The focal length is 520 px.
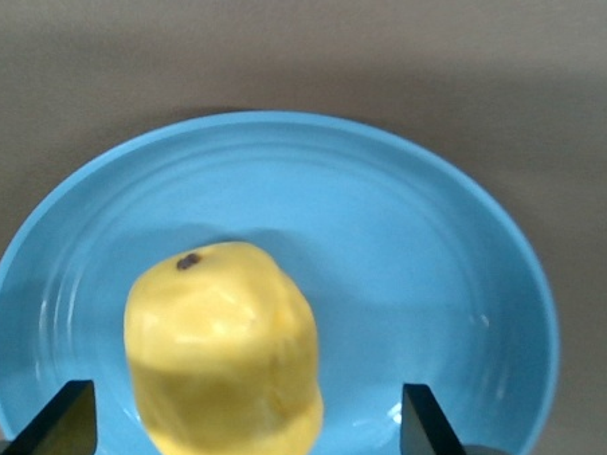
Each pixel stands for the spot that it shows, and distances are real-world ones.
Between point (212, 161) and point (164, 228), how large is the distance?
0.030m

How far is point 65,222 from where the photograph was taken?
169 millimetres

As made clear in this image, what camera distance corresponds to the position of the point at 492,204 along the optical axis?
0.542 ft

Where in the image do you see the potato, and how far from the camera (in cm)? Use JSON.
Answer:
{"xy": [220, 360], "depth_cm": 15.0}

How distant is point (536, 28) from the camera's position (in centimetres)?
16.0

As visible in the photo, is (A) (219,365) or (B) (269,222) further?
(B) (269,222)

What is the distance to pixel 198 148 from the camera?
0.538 feet

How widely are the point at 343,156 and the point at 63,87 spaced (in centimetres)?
9.3

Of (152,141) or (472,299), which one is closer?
(152,141)

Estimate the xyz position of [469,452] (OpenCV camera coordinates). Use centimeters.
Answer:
(4.2, 5.7, 13.4)

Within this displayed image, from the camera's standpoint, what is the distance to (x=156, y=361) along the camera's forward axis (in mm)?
152

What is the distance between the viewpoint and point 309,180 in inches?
6.74

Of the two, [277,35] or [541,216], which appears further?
[541,216]

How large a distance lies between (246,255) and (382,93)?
0.067 m

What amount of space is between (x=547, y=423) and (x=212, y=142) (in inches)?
6.96

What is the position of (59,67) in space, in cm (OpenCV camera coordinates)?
(-7.8, -5.1, 16.1)

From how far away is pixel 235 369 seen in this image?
15.2 centimetres

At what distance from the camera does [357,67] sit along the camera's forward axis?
163 mm

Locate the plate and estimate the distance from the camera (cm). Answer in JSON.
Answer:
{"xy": [419, 273], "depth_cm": 18.5}
